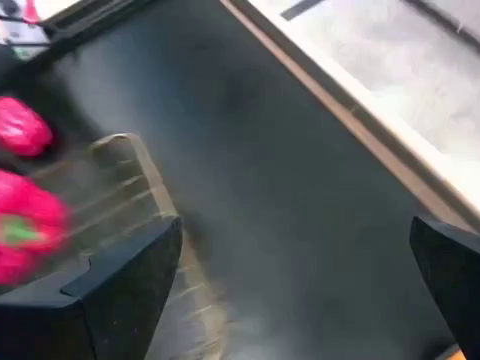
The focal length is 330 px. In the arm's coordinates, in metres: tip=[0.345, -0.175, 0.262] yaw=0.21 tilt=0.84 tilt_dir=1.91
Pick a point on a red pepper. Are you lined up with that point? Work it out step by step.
Red pepper: at (9, 214)
Spot straight below the gripper: (319, 310)
Error right in the image ≈ -0.176 m
Error up in the image ≈ 0.034 m
Image right, in the arm's axes = (cos(yaw), sin(yaw)) = (cos(0.21), sin(0.21)) = (0.978, 0.208)
Image up, in the arm's axes = (-sin(yaw), cos(yaw)) = (-0.208, 0.978)
Move = error right × image right + error up × image up = -0.176 × (0.978, 0.208) + 0.034 × (-0.208, 0.978) = (-0.179, -0.003) m
New position = tip + move = (0.345, -0.175) + (-0.179, -0.003) = (0.166, -0.178) m
Distance to move = √((-0.179)² + (-0.003)²) = 0.179 m
Lined up (within 0.02 m)? 0.179 ≥ 0.02, so no
